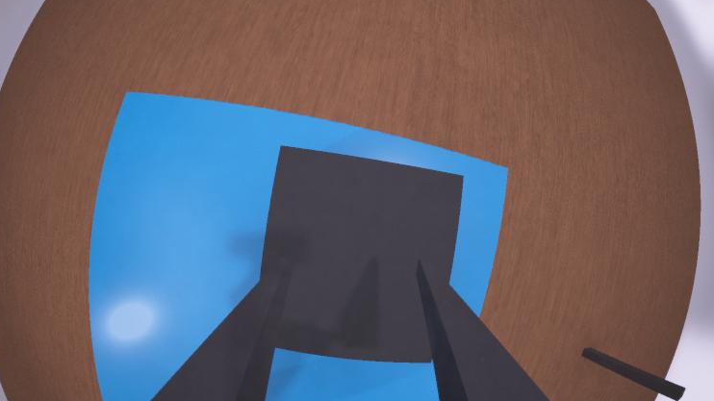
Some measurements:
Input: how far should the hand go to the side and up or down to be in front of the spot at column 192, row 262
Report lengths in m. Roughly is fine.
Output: 0.21 meters left, 0.10 meters down
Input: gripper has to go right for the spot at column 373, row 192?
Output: yes
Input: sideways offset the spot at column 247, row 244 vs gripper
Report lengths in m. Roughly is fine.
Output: 0.13 meters left
